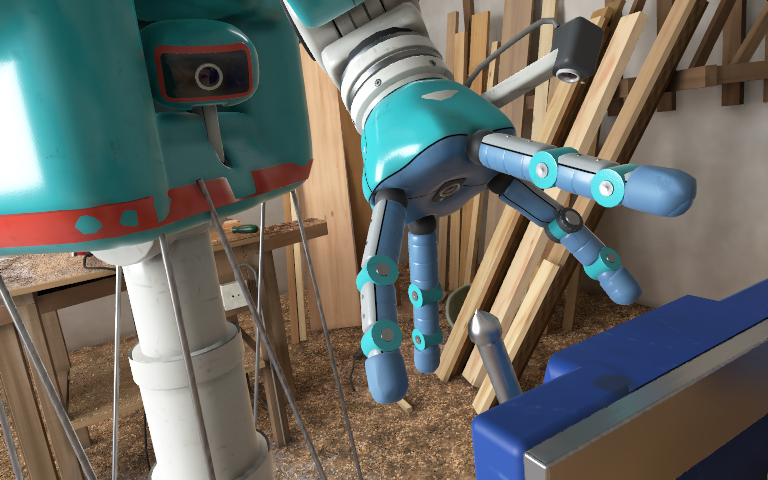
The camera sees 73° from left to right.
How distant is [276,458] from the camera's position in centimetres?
180.3

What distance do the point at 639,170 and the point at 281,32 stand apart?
56.4cm

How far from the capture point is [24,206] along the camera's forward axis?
1.197 feet

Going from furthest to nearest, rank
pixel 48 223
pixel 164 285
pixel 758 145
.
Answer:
1. pixel 758 145
2. pixel 164 285
3. pixel 48 223

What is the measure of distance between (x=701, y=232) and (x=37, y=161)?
8.795 feet

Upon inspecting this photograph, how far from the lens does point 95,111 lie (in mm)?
356

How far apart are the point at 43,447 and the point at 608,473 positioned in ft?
6.20

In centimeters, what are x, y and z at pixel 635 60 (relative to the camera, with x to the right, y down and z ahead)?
(121.9, -87.0, 252.0)

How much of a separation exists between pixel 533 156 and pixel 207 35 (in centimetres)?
37.0

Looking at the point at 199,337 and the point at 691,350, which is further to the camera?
the point at 199,337

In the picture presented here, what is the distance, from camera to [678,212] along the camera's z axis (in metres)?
0.16

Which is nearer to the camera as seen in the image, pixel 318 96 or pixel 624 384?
pixel 624 384

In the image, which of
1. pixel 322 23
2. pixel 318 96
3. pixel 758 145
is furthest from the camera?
pixel 318 96

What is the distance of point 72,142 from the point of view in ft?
1.15

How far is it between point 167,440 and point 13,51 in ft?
1.40

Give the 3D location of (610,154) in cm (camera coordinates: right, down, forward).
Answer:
(78.9, -29.8, 181.1)

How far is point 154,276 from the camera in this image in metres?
0.55

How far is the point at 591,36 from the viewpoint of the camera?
249 mm

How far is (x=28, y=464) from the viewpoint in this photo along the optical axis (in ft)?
5.07

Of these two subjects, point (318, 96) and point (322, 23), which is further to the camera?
point (318, 96)

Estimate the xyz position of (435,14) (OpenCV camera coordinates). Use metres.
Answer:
(0.369, -1.617, 3.730)

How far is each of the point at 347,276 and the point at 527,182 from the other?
271.2 centimetres

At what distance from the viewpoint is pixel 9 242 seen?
0.39 metres
